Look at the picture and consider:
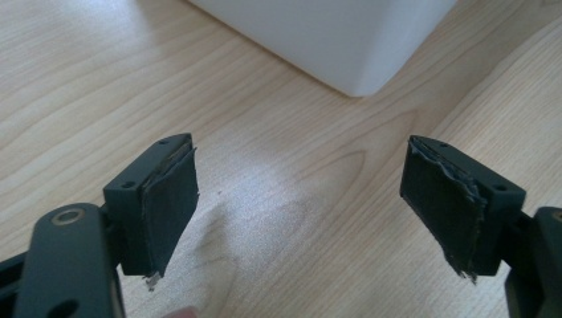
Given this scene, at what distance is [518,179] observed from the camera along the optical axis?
0.136 meters

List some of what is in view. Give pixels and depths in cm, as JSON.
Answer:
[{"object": "bin", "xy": [358, 60], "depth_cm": 12.8}]

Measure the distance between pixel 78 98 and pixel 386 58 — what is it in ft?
0.507

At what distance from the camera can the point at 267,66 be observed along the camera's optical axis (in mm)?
163

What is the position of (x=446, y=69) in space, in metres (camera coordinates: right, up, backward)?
(0.096, 0.052, -0.167)

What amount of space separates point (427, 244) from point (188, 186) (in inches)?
3.95

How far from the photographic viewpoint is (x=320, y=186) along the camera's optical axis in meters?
0.132

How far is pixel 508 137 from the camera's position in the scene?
0.483ft

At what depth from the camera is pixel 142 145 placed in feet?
0.456

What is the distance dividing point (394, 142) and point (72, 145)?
157 mm

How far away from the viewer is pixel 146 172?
0.251ft

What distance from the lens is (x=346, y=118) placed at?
14.9cm

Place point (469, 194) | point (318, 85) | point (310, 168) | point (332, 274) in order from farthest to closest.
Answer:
point (318, 85)
point (310, 168)
point (332, 274)
point (469, 194)

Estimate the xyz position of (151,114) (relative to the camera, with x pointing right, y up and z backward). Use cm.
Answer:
(-6.6, 2.3, -14.7)

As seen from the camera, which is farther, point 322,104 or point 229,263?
point 322,104

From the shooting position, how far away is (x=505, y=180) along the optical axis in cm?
7.2

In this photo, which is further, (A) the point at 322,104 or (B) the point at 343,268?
(A) the point at 322,104

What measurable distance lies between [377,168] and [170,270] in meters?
0.101
